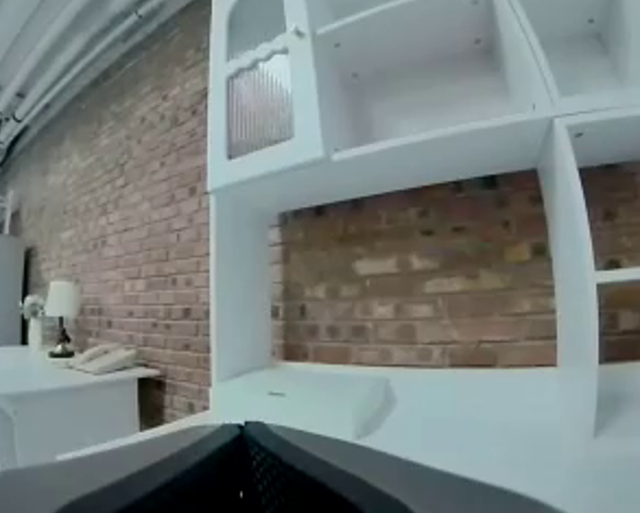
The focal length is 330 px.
(1) What's the depth to the spot at (x=350, y=162)? Roughly is fine.
Solution: 657 millimetres
(2) Guess how far the spot at (x=389, y=51) is from the lens. Roughly is fine.
Solution: 762 millimetres
(3) Compute the norm of the vector from the spot at (x=337, y=31) to the spot at (x=350, y=162). Roughly is fine.
Solution: 324 millimetres
(4) Tell me which of the spot at (x=337, y=31) and the spot at (x=442, y=365) sits nearer to the lens.
Solution: The spot at (x=337, y=31)
(5) What's the range from the camera to the spot at (x=27, y=147)? Roughly is fine.
Solution: 2287 millimetres
(6) How far does the camera sit from the spot at (x=383, y=86)? Roughly is fine.
Solution: 863 millimetres
